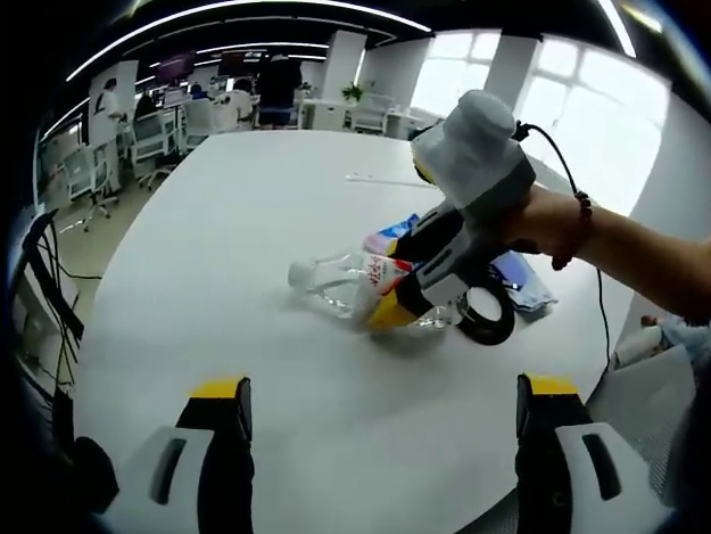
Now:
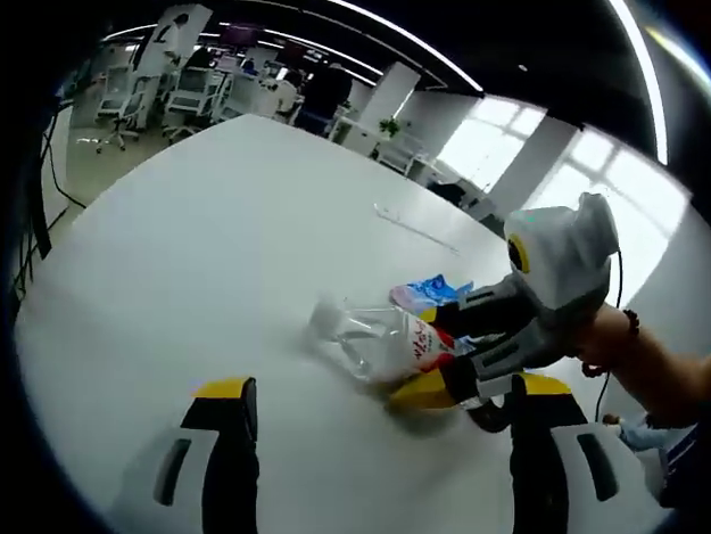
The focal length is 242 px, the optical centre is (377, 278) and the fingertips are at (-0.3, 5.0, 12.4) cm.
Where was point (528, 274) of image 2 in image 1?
[437, 185]
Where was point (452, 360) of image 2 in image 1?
[404, 280]
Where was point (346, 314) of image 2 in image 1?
[315, 269]
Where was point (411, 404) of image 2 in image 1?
[384, 327]
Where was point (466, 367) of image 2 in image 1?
[414, 281]
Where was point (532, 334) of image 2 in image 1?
[463, 237]
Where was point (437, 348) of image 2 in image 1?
[392, 274]
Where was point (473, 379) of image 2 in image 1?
[420, 290]
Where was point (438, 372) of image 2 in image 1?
[394, 293]
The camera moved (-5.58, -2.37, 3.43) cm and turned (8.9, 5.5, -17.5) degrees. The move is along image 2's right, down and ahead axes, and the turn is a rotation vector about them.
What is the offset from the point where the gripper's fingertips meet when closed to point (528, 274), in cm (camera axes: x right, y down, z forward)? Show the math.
Match in image 1: (437, 185)
Lens distortion: too large to triangulate
Estimated depth: about 12.9 cm
Right of the camera: about 9.4 cm
Down from the camera: about -0.2 cm
From the fingertips = (right, down, depth) - fingertips = (9.4, -0.2, 12.9) - (-0.3, 5.0, 12.4) = (9.7, -5.2, 0.5) cm
If I closed now, would that point be between the fingertips? no
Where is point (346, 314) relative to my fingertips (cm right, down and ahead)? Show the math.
Match in image 1: (315, 269)
Lens distortion: small
Without the rotation = (315, 269) rotated by (-8.9, -5.5, 17.5) degrees = (290, 284)
Shift in x = 290 - 346 = -56 px
Pixels from centre = 290 - 377 = -87 px
Depth = (focal length * move right - pixels from centre * move ahead) / shift = (242 * (-5.58) - (-87) * 3.43) / (-56) = (-1350.36 - (-298.41)) / (-56) = -1051.95 / (-56) = 18.8 cm
Right of the camera = (x - centre x) * depth / focal length = (346 - 377) * 18.8 / 242 = -2.4 cm
Down from the camera = (y - centre y) * depth / focal length = (314 - 278) * 18.8 / 242 = 2.8 cm
From the fingertips = (right, down, depth) - fingertips = (-2.4, 2.8, 18.8) - (-0.3, 5.0, 12.4) = (-2.1, -2.2, 6.4) cm
If I closed now, would that point be between the fingertips? no
